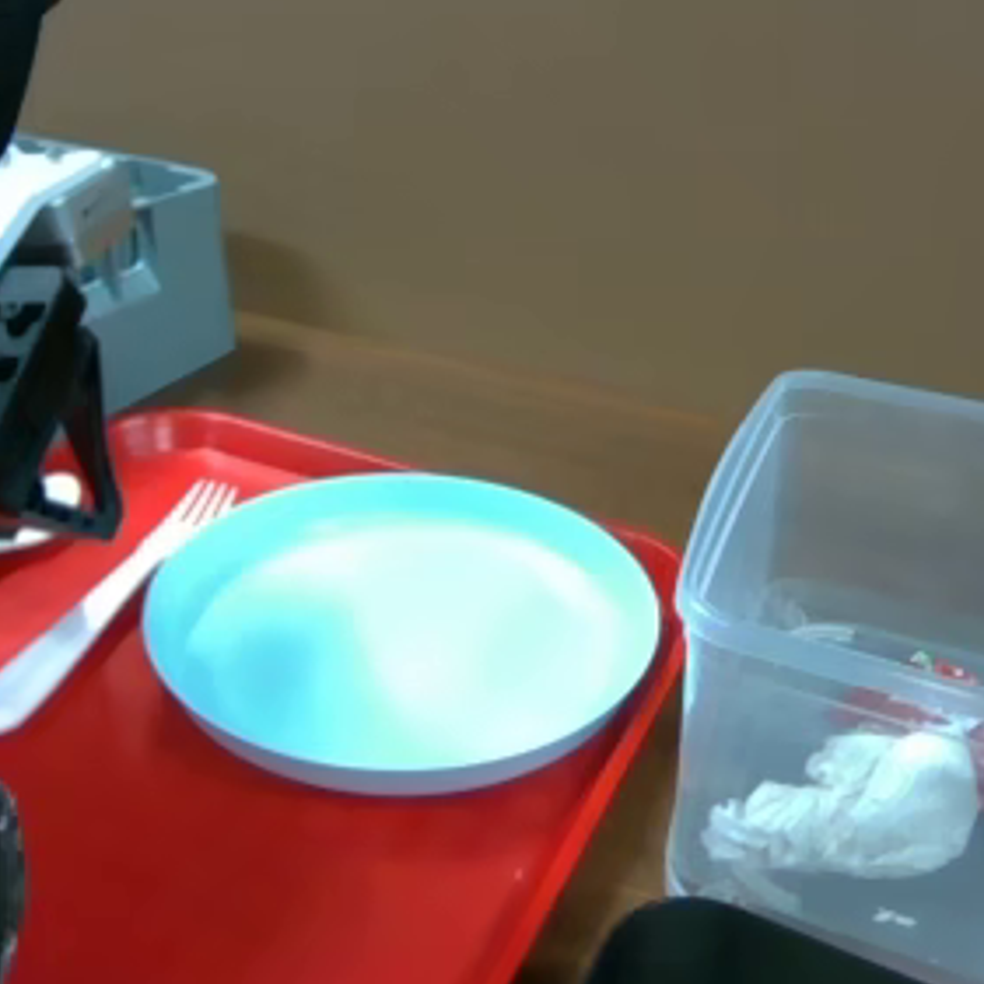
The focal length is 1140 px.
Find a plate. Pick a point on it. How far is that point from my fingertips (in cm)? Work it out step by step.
Where the fingertips would meet: pixel (565, 833), depth ≈ 9.5 cm
Plate: pixel (404, 618), depth ≈ 42.9 cm
Ahead = object depth − fingertip depth = 42.9 − 9.5 = 33.4 cm
Right of the fingertips ≈ -6.1 cm
Down from the fingertips ≈ 4.1 cm
Straight-line distance = √(ahead² + right² + down²) = √(33.4² + (-6.1)² + 4.1²) = 34.2 cm
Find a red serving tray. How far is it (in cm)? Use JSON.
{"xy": [264, 912], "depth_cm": 30.5}
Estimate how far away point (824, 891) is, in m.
0.308
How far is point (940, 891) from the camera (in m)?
0.291
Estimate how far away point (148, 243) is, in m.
0.580
